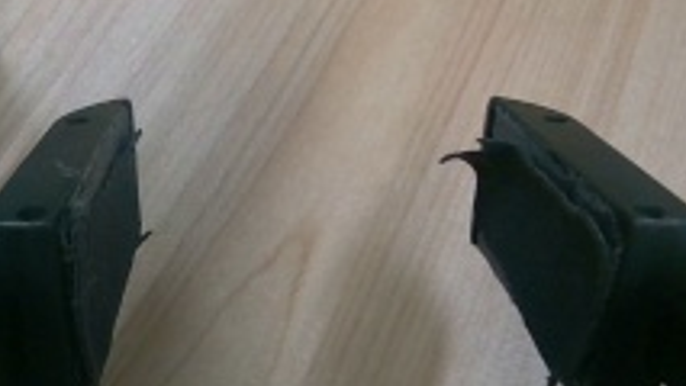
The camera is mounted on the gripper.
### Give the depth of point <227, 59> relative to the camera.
approximately 5.1 in

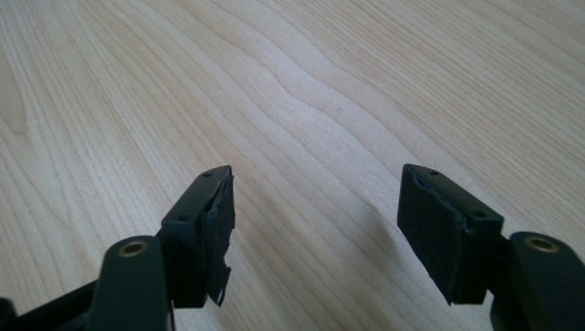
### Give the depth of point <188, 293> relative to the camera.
approximately 2.7 in

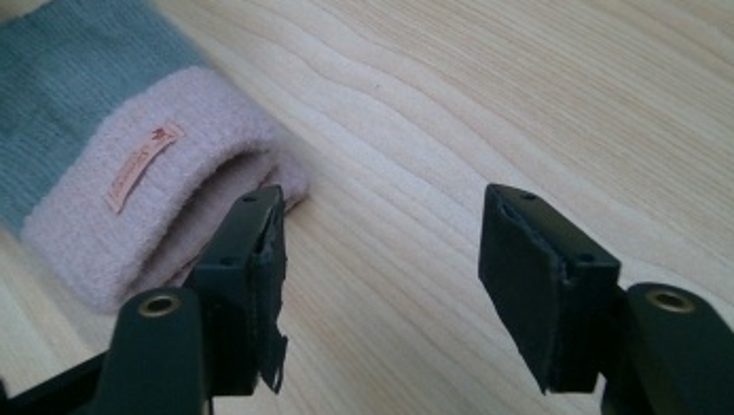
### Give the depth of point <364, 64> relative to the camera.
approximately 7.8 in

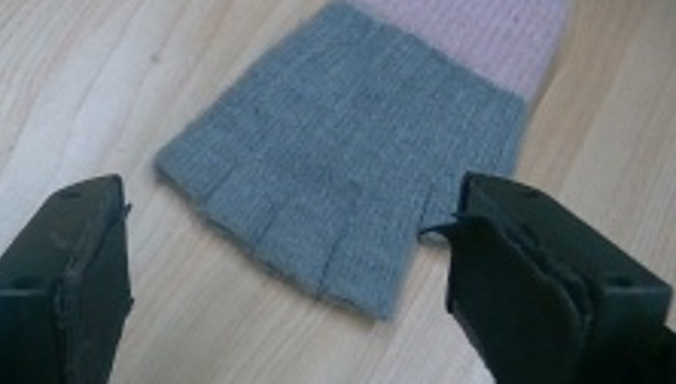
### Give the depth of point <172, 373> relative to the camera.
approximately 7.5 in

